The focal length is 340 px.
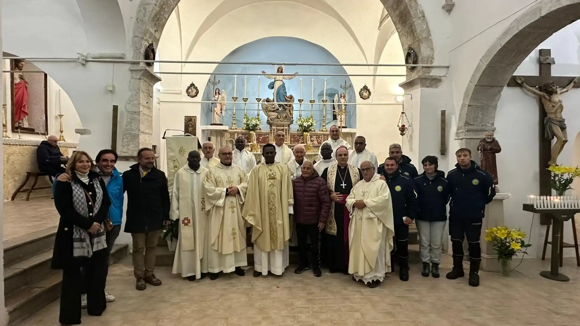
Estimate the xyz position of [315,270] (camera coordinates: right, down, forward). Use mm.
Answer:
(349, 1453, 4594)

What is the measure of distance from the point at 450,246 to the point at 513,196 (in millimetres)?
1398

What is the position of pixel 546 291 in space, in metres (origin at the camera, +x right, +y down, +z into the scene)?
(3.18, 1.60, 4.23)

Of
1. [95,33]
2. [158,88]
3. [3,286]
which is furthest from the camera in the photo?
[158,88]

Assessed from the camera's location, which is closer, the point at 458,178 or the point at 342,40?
the point at 458,178

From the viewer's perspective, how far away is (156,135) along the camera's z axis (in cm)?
1055

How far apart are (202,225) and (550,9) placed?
195 inches

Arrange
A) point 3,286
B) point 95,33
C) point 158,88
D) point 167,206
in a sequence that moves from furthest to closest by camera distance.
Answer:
1. point 158,88
2. point 95,33
3. point 167,206
4. point 3,286

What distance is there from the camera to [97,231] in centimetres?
321

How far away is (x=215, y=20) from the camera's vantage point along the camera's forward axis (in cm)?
1205

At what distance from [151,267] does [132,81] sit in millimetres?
3065

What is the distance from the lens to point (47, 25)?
17.9ft

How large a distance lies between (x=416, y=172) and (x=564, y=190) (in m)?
2.14

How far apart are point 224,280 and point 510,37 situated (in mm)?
4981

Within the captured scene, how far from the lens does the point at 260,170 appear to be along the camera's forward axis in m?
4.66

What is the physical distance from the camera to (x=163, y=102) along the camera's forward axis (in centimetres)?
1148

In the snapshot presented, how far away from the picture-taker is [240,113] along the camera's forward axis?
12539 millimetres

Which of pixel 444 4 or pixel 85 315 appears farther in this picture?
pixel 444 4

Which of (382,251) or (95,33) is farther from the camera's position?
(95,33)

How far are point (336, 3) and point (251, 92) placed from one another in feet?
14.1

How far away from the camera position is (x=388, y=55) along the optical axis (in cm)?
1155

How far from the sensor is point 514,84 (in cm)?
577

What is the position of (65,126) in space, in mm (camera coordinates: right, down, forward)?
(-6300, -1021, 9547)
